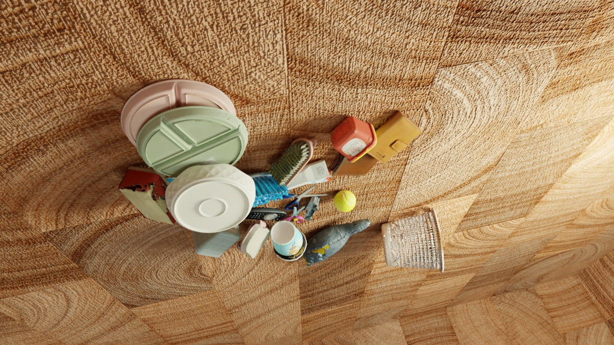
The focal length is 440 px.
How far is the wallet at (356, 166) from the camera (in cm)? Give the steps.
Opposite edges: (335, 168), (376, 163)
Physical size ≈ 11.0 cm
Size in pixels = √((376 - 335)² + (168 - 163)²) = 41 px
Depth = focal length × physical size / size in pixels = 440 × 11.0 / 41 = 118.0 cm
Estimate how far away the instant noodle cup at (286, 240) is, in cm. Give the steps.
Opposite edges: (287, 220), (287, 261)
Physical size ≈ 12.4 cm
Size in pixels = 261 - 220 = 41 px
Depth = focal length × physical size / size in pixels = 440 × 12.4 / 41 = 133.1 cm
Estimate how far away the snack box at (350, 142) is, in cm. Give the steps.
Opposite edges: (338, 151), (370, 123)
Physical size ≈ 10.2 cm
Size in pixels = √((370 - 338)² + (151 - 123)²) = 43 px
Depth = focal length × physical size / size in pixels = 440 × 10.2 / 43 = 104.4 cm
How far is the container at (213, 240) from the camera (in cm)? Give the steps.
Opposite edges: (193, 244), (240, 238)
Physical size ≈ 13.5 cm
Size in pixels = √((240 - 193)² + (244 - 238)²) = 47 px
Depth = focal length × physical size / size in pixels = 440 × 13.5 / 47 = 126.4 cm
